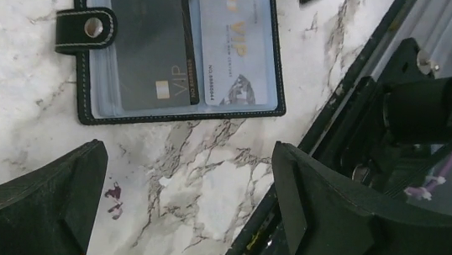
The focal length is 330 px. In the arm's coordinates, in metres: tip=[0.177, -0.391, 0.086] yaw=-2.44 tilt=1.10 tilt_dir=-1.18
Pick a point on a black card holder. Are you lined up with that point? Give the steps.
Black card holder: pixel (86, 29)
Spot straight below the gripper: (135, 152)
Error right in the image ≈ -0.041 m
Error up in the image ≈ 0.060 m
Image right, in the arm's axes = (cos(yaw), sin(yaw)) = (cos(-2.44), sin(-2.44)) = (-0.764, -0.645)
Image up, in the arm's axes = (-sin(yaw), cos(yaw)) = (0.645, -0.764)
Move = error right × image right + error up × image up = -0.041 × (-0.764, -0.645) + 0.060 × (0.645, -0.764) = (0.070, -0.019) m
Goal = tip + move = (0.177, -0.391) + (0.070, -0.019) = (0.247, -0.410) m
Length of the move = √(0.070² + (-0.019)²) = 0.073 m
Lined up (within 0.02 m)? 0.073 ≥ 0.02, so no
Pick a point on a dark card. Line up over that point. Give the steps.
Dark card: pixel (153, 44)
Spot straight below the gripper: (135, 152)
Error right in the image ≈ 0.004 m
Error up in the image ≈ 0.066 m
Image right, in the arm's axes = (cos(yaw), sin(yaw)) = (cos(-2.44), sin(-2.44)) = (-0.764, -0.645)
Image up, in the arm's axes = (-sin(yaw), cos(yaw)) = (0.645, -0.764)
Move = error right × image right + error up × image up = 0.004 × (-0.764, -0.645) + 0.066 × (0.645, -0.764) = (0.040, -0.053) m
Goal = tip + move = (0.177, -0.391) + (0.040, -0.053) = (0.217, -0.444) m
Length of the move = √(0.040² + (-0.053)²) = 0.066 m
Lined up before moving (within 0.02 m)? 0.066 ≥ 0.02, so no
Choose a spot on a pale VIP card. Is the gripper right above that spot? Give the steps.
Pale VIP card: pixel (231, 16)
Spot straight below the gripper: (135, 152)
Error right in the image ≈ 0.066 m
Error up in the image ≈ 0.100 m
Image right, in the arm's axes = (cos(yaw), sin(yaw)) = (cos(-2.44), sin(-2.44)) = (-0.764, -0.645)
Image up, in the arm's axes = (-sin(yaw), cos(yaw)) = (0.645, -0.764)
Move = error right × image right + error up × image up = 0.066 × (-0.764, -0.645) + 0.100 × (0.645, -0.764) = (0.014, -0.119) m
Goal = tip + move = (0.177, -0.391) + (0.014, -0.119) = (0.191, -0.510) m
Length of the move = √(0.014² + (-0.119)²) = 0.120 m
Lined up (within 0.02 m)? 0.120 ≥ 0.02, so no
